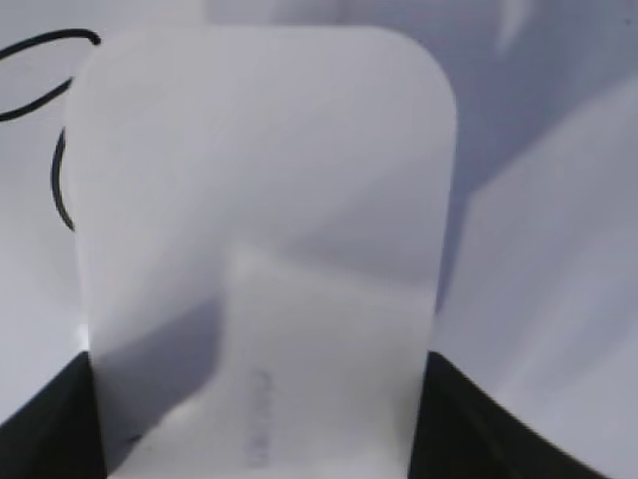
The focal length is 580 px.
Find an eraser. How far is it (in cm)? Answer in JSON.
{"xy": [260, 238], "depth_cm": 9.5}
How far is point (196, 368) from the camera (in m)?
0.105
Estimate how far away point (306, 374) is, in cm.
10.5
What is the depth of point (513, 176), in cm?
16.5
